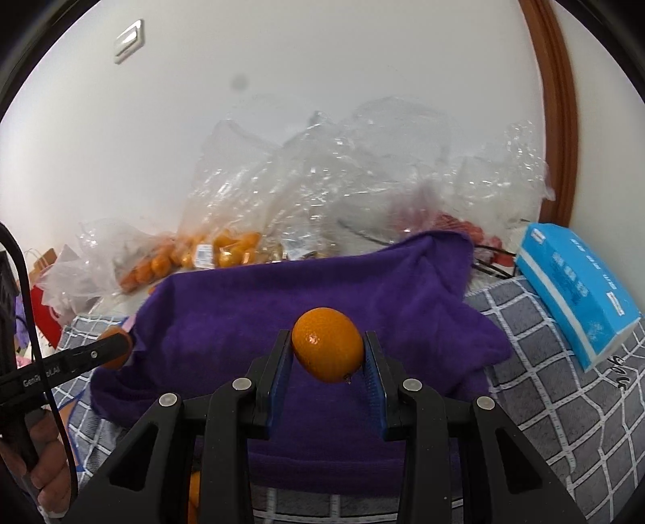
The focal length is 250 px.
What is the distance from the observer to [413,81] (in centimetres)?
27.4

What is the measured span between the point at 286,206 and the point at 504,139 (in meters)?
0.326

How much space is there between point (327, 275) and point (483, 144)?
33.9 cm

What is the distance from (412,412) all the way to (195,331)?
0.250 m

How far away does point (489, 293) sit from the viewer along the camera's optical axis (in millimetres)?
212

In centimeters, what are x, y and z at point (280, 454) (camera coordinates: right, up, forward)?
(-3.1, -12.1, 13.3)

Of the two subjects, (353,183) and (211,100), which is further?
(211,100)

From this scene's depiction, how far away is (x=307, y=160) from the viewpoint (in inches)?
10.89

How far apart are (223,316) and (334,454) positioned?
0.628 feet

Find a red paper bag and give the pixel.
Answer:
(44, 315)

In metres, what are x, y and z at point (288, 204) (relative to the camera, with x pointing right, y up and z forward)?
(-0.050, 0.089, 0.309)

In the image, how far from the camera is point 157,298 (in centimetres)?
26.0

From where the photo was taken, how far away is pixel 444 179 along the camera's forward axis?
12.57 inches

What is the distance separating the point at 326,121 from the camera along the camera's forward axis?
320 mm

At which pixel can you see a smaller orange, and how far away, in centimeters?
(327, 350), 10.0 centimeters

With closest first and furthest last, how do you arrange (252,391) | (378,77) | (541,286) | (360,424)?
(252,391), (360,424), (541,286), (378,77)

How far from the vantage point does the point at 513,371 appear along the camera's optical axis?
0.146 m

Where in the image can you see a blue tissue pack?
(577, 290)

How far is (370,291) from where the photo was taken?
0.245 metres

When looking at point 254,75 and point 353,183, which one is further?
point 254,75
